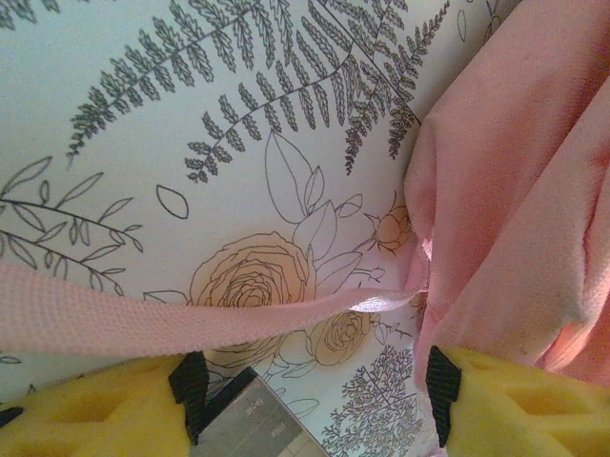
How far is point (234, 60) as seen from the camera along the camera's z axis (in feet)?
0.253

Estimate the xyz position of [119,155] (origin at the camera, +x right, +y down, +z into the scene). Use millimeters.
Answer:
(-35, -14, 69)

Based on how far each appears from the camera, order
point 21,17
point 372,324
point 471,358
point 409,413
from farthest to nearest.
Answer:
1. point 409,413
2. point 372,324
3. point 471,358
4. point 21,17

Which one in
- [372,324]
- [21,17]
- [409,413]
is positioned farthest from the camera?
[409,413]

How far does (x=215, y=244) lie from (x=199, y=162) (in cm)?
1.9

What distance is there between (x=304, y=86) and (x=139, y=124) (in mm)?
39

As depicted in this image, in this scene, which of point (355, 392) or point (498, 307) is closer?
point (498, 307)

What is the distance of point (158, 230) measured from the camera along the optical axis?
0.255 feet

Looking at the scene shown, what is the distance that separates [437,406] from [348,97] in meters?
0.081

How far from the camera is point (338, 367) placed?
13.2cm

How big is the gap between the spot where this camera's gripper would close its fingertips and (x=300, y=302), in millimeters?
21

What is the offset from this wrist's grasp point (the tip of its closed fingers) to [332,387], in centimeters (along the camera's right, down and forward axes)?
(0.7, 2.3, 3.9)

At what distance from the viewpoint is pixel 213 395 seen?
99 mm

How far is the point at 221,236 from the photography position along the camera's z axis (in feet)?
0.286

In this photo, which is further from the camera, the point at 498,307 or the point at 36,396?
the point at 498,307

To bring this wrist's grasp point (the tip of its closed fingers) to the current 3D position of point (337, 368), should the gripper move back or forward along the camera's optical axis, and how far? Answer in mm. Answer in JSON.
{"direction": "forward", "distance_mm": 38}

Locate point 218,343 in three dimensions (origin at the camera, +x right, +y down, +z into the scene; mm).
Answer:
(-21, 27, 86)

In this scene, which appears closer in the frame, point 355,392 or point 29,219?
point 29,219

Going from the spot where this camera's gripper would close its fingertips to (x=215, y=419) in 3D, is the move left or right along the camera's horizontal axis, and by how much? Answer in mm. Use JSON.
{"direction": "left", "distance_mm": 25}

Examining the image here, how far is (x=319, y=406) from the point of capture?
0.430 feet

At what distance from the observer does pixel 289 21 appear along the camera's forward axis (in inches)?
3.23

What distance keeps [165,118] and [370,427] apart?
0.487 ft

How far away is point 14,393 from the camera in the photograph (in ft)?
0.229

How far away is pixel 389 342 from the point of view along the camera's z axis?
148 millimetres

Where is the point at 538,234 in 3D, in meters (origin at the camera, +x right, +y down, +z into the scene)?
(0.051, 0.001, 0.081)

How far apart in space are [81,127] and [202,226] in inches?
1.19
